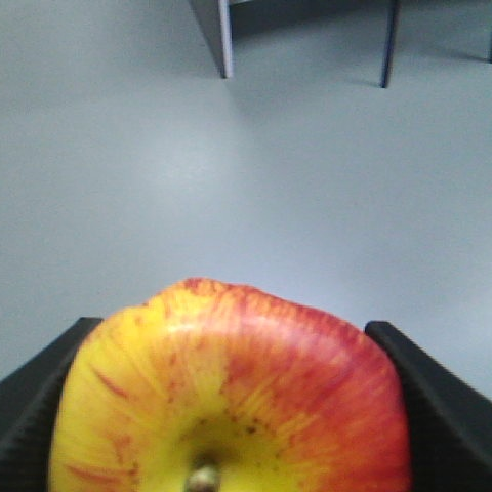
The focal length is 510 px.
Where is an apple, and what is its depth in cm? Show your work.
Location: (215, 386)
Edge pixels: (64, 385), (400, 385)
Span in pixels = 400 - 64 = 336 px
Actual span ≈ 6.4 cm
Depth = focal length * actual span / span in pixels = 510 * 6.4 / 336 = 9.7 cm
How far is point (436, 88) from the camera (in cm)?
156.1
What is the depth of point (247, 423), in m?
0.09
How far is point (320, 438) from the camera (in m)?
0.09
